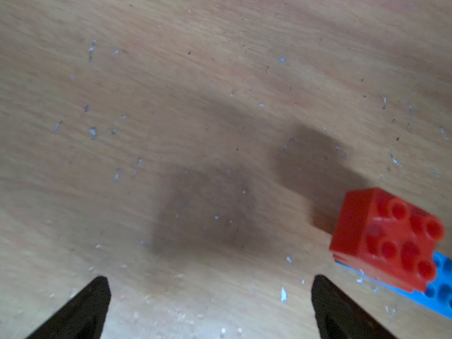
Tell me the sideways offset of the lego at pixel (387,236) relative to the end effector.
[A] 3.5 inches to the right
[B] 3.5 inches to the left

A

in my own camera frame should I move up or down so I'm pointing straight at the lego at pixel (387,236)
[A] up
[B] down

A

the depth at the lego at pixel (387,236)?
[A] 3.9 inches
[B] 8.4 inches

A

